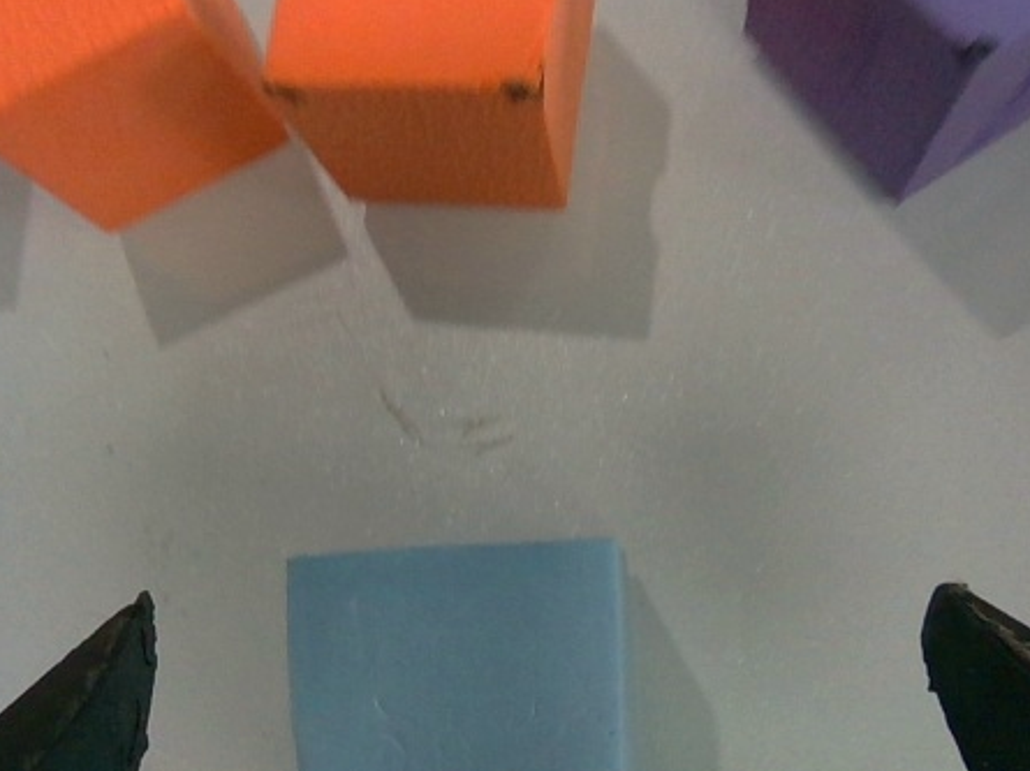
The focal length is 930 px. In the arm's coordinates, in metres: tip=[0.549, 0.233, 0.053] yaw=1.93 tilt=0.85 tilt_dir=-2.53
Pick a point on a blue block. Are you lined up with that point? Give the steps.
Blue block: at (464, 735)
Spot straight below the gripper: (563, 639)
Error right in the image ≈ -0.017 m
Error up in the image ≈ -0.016 m
Image right, in the arm's axes = (cos(yaw), sin(yaw)) = (cos(1.93), sin(1.93)) = (-0.352, 0.936)
Image up, in the arm's axes = (-sin(yaw), cos(yaw)) = (-0.936, -0.352)
Move = error right · image right + error up · image up = -0.017 · (-0.352, 0.936) + (-0.016) · (-0.936, -0.352) = (0.021, -0.010) m
Target = tip + move = (0.549, 0.233) + (0.021, -0.010) = (0.570, 0.223) m
Distance to move = √(0.021² + (-0.010)²) = 0.023 m
Lined up (within 0.02 m)? 0.023 ≥ 0.02, so no
